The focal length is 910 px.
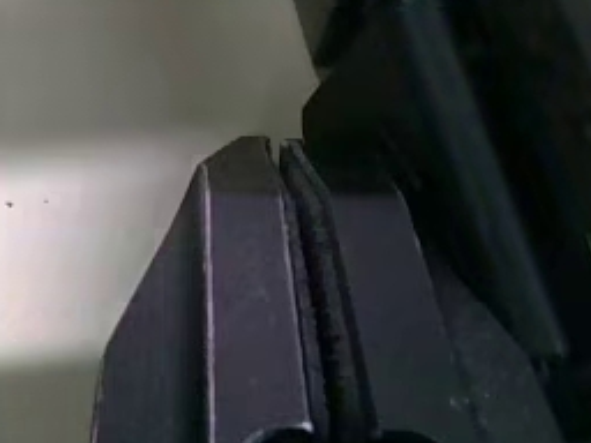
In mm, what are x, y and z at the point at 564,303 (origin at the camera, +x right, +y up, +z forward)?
(21, -6, 78)

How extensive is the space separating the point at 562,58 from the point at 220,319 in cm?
3.5

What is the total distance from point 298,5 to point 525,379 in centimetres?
5.6

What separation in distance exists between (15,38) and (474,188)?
0.06 metres

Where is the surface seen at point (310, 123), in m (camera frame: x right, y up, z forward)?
(0.002, 0.011, 0.104)

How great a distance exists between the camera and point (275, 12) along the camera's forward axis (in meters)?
0.11

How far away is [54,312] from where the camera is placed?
0.332 ft

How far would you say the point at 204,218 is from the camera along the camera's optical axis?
0.08 metres

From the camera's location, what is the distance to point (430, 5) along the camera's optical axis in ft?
0.27

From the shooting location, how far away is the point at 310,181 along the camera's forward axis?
0.278 feet

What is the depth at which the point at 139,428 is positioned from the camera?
0.206 ft

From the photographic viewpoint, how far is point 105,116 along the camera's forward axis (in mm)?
108

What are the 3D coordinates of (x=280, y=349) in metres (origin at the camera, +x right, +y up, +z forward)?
(-0.001, -0.009, 0.067)

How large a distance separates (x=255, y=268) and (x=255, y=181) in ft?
0.05

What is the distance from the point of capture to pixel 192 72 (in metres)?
0.11

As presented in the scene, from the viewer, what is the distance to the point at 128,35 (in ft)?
0.36

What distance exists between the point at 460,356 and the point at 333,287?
1.0 cm
